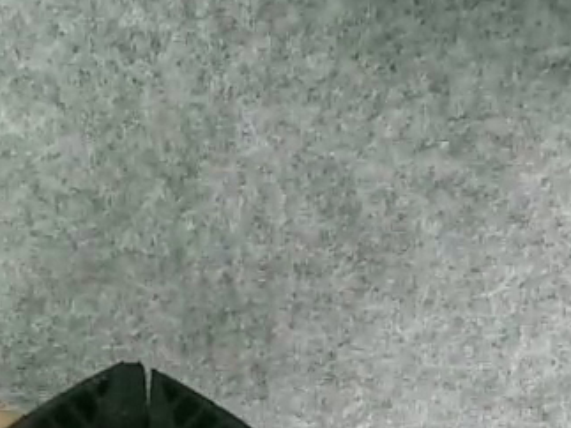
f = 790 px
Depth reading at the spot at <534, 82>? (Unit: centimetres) 20 centimeters
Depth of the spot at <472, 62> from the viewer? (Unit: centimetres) 20 centimeters
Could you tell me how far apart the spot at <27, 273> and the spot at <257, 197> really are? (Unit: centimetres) 6 centimeters
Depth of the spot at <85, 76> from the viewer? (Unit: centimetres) 19 centimeters
